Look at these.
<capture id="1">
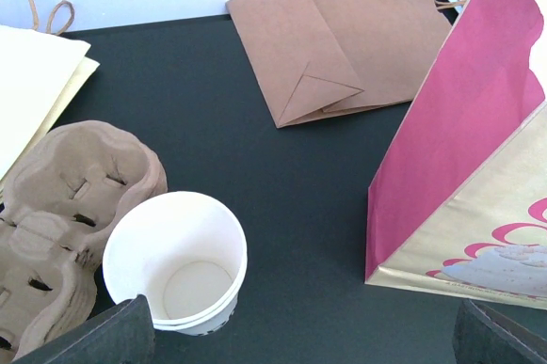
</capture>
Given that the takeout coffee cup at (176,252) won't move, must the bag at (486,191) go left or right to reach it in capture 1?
Left.
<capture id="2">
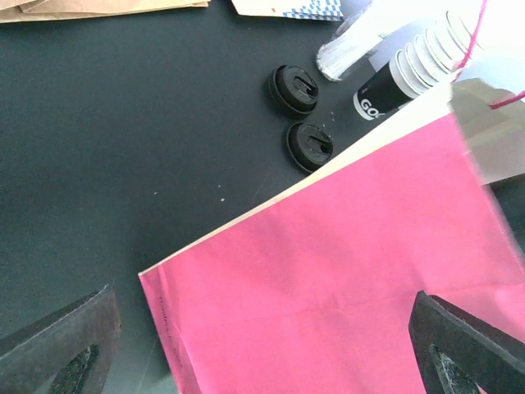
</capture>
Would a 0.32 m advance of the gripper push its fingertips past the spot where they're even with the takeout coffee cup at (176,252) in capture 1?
Yes.
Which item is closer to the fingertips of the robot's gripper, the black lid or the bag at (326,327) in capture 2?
The bag.
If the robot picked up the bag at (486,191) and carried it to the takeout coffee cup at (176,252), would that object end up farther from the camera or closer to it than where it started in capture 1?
Farther.
